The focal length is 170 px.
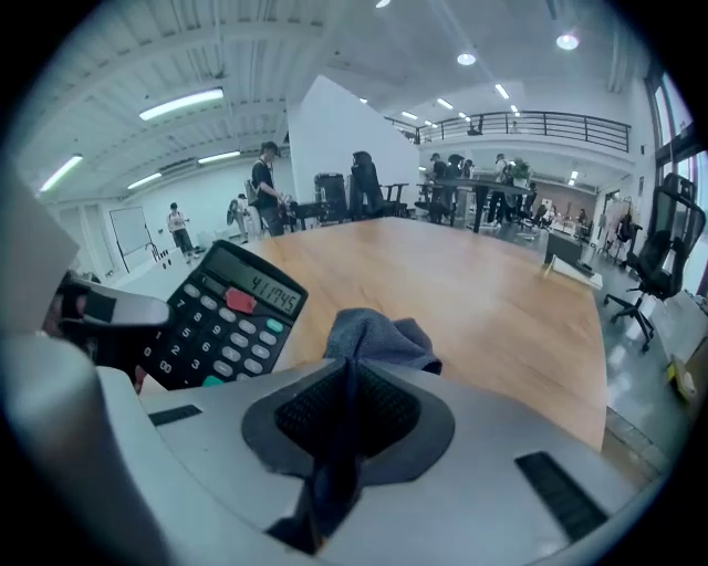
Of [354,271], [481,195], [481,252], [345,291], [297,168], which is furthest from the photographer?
[297,168]

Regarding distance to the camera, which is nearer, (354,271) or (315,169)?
(354,271)

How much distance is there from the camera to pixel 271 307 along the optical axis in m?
0.154

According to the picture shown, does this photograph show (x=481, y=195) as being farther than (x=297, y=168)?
No

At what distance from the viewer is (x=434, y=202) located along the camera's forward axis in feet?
6.748

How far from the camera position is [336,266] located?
0.374 meters

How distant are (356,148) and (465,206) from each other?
110.38 inches

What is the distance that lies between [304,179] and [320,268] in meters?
3.028

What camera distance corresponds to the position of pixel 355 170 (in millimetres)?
1843

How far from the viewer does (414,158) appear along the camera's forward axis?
418.2cm

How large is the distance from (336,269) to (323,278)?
0.044 metres

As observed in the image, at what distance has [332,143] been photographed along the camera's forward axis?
8.918ft

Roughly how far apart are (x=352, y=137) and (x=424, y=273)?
397.1cm

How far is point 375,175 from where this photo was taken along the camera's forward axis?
5.830 ft

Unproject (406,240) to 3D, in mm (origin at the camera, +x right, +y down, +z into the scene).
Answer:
(177, -130, 539)

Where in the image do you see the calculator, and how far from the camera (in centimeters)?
(225, 317), 12.6 centimeters

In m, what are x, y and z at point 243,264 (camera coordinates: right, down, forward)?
(-0.114, -0.015, 0.154)

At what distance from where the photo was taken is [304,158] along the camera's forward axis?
252.9cm
